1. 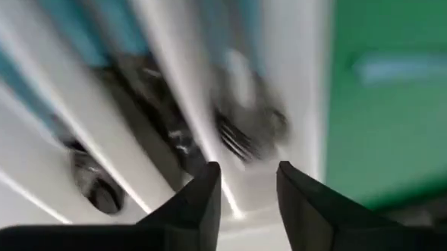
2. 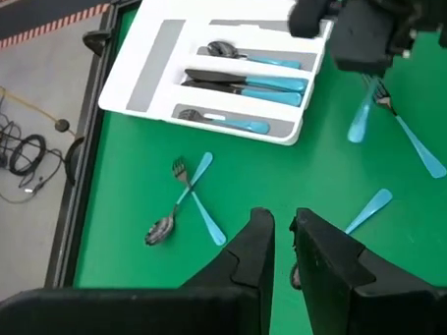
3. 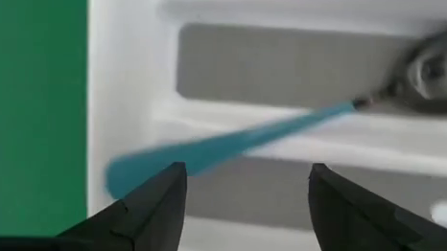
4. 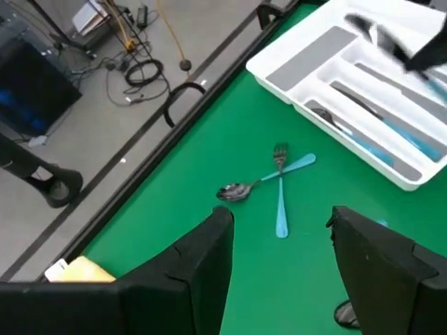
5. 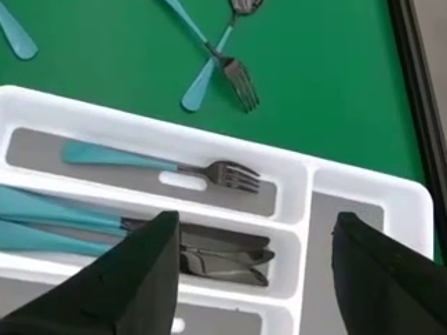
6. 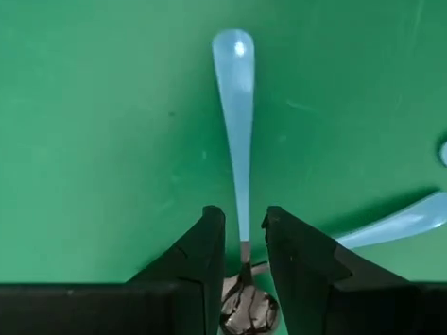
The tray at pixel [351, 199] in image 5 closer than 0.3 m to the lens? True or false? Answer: false
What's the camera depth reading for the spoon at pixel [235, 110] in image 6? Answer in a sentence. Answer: The depth of the spoon at pixel [235, 110] in image 6 is 0.132 m.
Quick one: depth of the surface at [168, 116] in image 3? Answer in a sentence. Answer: The surface at [168, 116] in image 3 appears at a camera distance of 0.142 m.
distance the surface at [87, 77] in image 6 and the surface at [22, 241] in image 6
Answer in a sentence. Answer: Going straight from the surface at [87, 77] in image 6 to the surface at [22, 241] in image 6 covers 0.088 m.
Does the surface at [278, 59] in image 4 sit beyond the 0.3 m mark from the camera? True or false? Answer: true
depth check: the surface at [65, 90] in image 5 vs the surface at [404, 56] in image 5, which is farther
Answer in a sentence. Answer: Seen from the camera, of the surface at [65, 90] in image 5 and the surface at [404, 56] in image 5 the further one is the surface at [404, 56] in image 5.
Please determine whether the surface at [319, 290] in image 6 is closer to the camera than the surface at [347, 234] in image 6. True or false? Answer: true
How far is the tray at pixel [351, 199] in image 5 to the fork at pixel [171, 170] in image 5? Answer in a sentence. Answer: A straight line from the tray at pixel [351, 199] in image 5 to the fork at pixel [171, 170] in image 5 would be 0.175 m long.
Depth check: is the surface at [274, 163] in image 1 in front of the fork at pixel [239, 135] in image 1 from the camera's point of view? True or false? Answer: false
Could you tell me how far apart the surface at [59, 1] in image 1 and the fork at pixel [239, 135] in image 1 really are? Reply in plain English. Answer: Straight-line distance, the surface at [59, 1] in image 1 to the fork at pixel [239, 135] in image 1: 0.121 m.
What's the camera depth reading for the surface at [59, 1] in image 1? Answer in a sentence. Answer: Measured from the camera, the surface at [59, 1] in image 1 is 0.110 m away.
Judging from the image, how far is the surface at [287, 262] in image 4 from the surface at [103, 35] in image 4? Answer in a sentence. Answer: The 3D distance between the surface at [287, 262] in image 4 and the surface at [103, 35] in image 4 comes to 2.880 m.
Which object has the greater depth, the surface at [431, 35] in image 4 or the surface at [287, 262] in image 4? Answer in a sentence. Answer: Measured from the camera, the farther of the surface at [431, 35] in image 4 and the surface at [287, 262] in image 4 is the surface at [431, 35] in image 4.
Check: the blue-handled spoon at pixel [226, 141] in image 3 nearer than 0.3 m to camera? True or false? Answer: true
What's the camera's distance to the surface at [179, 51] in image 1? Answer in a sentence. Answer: The distance from the camera to the surface at [179, 51] in image 1 is 0.128 m.
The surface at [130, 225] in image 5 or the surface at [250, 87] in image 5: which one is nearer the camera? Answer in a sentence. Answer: The surface at [130, 225] in image 5 and the surface at [250, 87] in image 5 differ in depth, and the closer of them is the surface at [130, 225] in image 5.
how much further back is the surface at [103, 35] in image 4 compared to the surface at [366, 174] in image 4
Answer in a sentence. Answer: From the camera, the surface at [103, 35] in image 4 is more distant than the surface at [366, 174] in image 4 by 2.299 m.
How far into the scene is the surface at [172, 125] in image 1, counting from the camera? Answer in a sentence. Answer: The surface at [172, 125] in image 1 is at a depth of 0.161 m.
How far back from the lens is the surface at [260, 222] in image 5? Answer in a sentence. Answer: The surface at [260, 222] in image 5 has a depth from the camera of 0.368 m.
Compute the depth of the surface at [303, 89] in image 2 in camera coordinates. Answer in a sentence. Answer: By my estimate, the surface at [303, 89] in image 2 is 0.460 m from the camera.
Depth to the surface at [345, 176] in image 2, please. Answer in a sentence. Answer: By my estimate, the surface at [345, 176] in image 2 is 0.406 m from the camera.
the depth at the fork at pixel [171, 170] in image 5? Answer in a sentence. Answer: The fork at pixel [171, 170] in image 5 sits 0.376 m from the camera.
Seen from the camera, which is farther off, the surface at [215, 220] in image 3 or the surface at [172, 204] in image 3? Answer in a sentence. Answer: Of the surface at [215, 220] in image 3 and the surface at [172, 204] in image 3, the one with the larger depth is the surface at [215, 220] in image 3.
